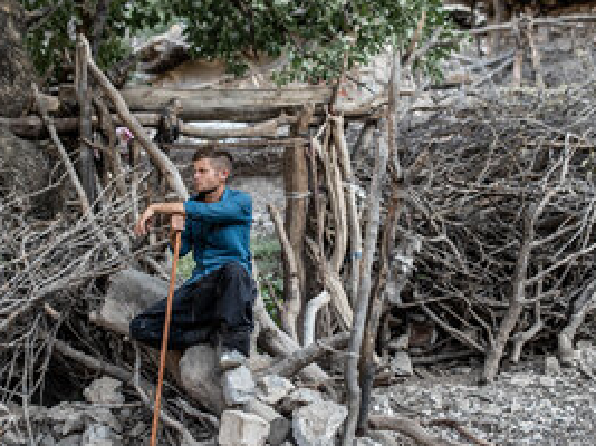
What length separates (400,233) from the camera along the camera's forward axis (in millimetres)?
6225

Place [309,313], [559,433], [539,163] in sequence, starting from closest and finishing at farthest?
[559,433]
[309,313]
[539,163]

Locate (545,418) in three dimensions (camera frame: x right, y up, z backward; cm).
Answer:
(130, -103, -488)

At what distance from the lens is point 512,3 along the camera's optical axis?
14.8 meters

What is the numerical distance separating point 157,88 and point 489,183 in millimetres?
2439

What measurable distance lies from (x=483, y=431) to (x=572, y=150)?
274 centimetres

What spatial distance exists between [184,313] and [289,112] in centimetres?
194

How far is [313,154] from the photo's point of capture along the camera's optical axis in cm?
605

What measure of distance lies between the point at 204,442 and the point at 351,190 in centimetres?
219

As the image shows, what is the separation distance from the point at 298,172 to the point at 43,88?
204 cm

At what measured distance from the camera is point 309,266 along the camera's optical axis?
629cm

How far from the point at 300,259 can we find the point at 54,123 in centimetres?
185

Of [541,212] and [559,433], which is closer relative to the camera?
[559,433]

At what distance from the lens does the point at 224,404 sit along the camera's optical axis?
4.54 meters

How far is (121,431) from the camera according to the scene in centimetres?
485

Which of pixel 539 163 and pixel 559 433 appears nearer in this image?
pixel 559 433

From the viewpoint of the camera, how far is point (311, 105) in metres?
6.01

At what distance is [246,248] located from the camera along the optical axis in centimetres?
474

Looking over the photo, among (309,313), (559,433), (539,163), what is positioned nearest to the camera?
(559,433)

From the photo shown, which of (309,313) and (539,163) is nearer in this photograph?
(309,313)

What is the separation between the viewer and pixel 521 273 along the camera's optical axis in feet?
19.8

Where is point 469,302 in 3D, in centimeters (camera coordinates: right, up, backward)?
(113, -53, -616)

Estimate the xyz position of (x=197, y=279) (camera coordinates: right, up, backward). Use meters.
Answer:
(-0.51, -0.29, -4.68)
